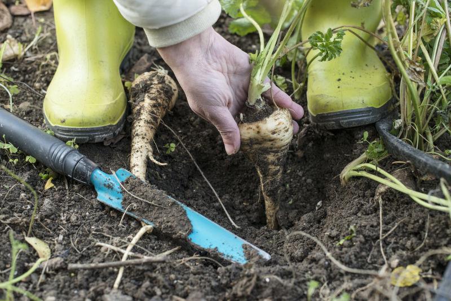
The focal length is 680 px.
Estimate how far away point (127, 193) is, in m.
0.74
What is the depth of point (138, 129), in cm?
82.5
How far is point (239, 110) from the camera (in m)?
0.77
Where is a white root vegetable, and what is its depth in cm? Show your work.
Position in the image: (269, 154)
Edge pixels: (270, 228), (273, 108)
Size in the image = √((273 − 270)² + (228 − 108)²) = 120 px
Real size ≈ 13.5 cm
Distance = focal length × real size ÷ size in the image = 680 × 13.5 ÷ 120 = 76.5 cm
